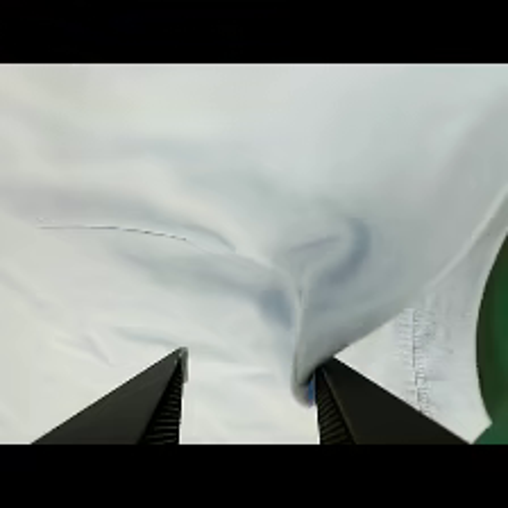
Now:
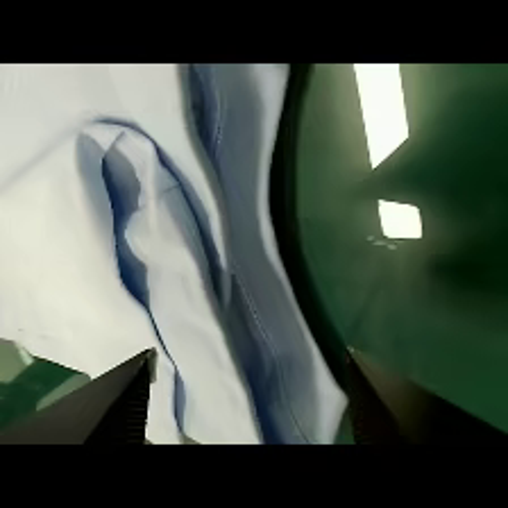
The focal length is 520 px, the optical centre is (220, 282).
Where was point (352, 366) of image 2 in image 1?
on the gripper
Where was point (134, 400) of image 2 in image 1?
on the gripper
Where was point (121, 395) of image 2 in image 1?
on the gripper
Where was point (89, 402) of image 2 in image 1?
on the gripper
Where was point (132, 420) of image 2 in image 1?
on the gripper
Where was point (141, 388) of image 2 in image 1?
on the gripper
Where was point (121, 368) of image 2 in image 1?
on the gripper
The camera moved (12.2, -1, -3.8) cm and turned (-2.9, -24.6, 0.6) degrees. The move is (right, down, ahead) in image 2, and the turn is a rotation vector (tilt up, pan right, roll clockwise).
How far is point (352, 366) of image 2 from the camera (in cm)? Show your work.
Same point in image 1: it moves with the camera, so can't triangulate
Depth ≈ 18.0 cm
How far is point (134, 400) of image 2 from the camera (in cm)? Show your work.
Same point in image 1: it moves with the camera, so can't triangulate
Depth ≈ 17.3 cm
